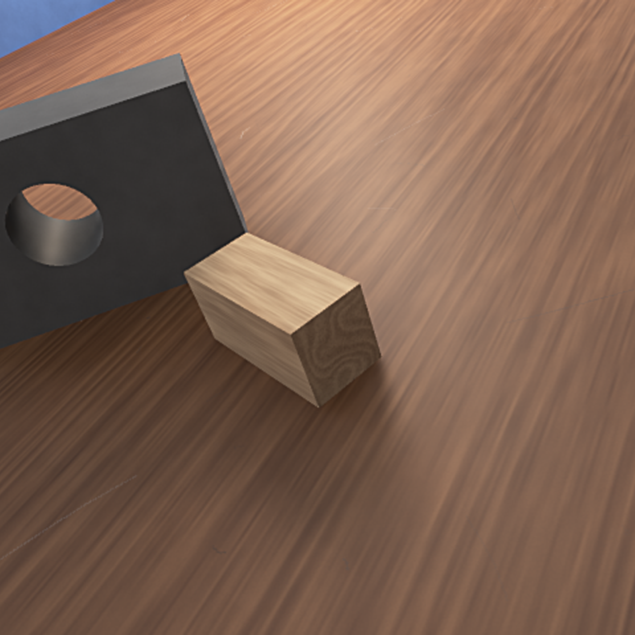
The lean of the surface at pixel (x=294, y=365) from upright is 0 deg.
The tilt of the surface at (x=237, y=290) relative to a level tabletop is 0 deg.
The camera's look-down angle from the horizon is 35 deg.
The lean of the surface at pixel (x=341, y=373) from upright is 0 deg.
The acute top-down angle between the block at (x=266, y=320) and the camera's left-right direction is 50 deg.
